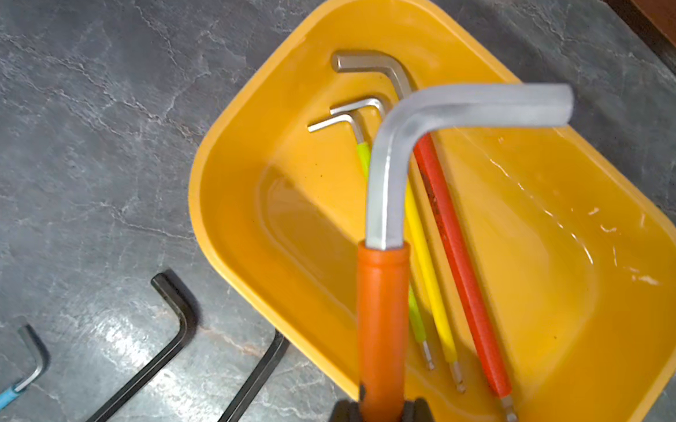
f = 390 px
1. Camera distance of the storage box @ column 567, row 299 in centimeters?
23.9
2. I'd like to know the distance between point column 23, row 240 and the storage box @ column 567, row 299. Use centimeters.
34.3
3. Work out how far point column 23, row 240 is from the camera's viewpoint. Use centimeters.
25.8
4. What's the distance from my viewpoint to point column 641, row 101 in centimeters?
24.7
